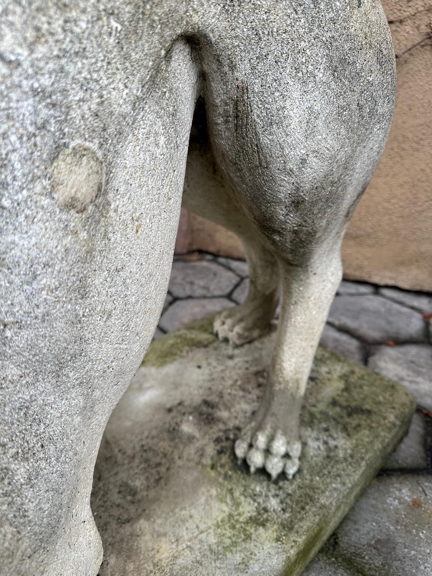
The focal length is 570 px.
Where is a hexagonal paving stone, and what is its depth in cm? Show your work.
Location: (377, 319)
Opposite edges: (331, 309), (425, 330)
Size in the image = √((425 − 331)² + (330 − 309)²) = 96 px
Actual size ≈ 18.0 cm
Distance = focal length × actual size / size in the image = 570 × 18.0 / 96 = 106.9 cm
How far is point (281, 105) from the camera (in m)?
0.406
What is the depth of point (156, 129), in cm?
37.5
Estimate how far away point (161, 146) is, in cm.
38.0
